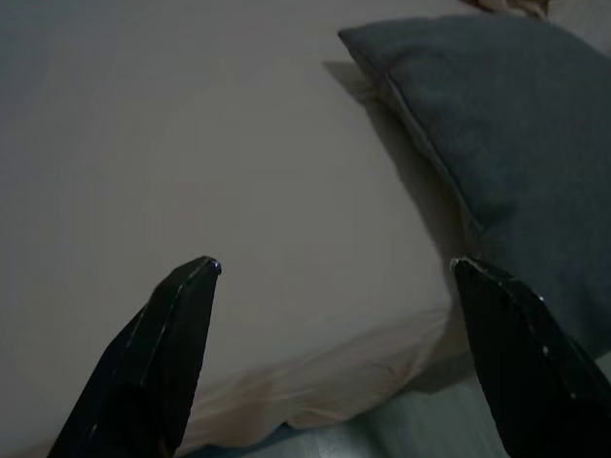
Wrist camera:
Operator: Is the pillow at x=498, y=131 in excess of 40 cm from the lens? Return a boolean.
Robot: False
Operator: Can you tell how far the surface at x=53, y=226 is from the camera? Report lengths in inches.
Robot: ~12.2 in
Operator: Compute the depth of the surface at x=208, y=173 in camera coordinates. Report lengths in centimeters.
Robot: ~35.9 cm
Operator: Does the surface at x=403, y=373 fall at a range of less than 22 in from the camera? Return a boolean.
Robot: True
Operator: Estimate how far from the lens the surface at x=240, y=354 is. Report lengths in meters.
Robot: ~0.286 m
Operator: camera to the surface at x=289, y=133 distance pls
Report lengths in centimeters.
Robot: ~40.2 cm
